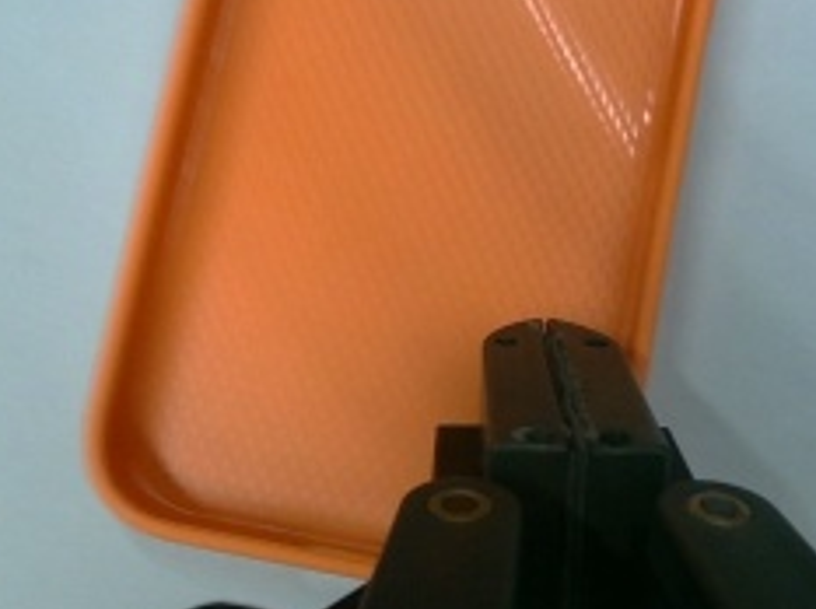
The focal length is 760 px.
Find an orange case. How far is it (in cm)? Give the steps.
Position in the image: (415, 173)
Edge pixels: (149, 171), (663, 263)
Size in the image = √((663 − 149)² + (263 − 171)²) = 522 px
Actual size ≈ 7.7 cm
Distance from the camera = focal length × actual size ÷ size in the image = 760 × 7.7 ÷ 522 = 11.2 cm
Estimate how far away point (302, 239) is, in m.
0.11
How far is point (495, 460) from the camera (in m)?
0.07
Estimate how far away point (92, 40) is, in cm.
11.6
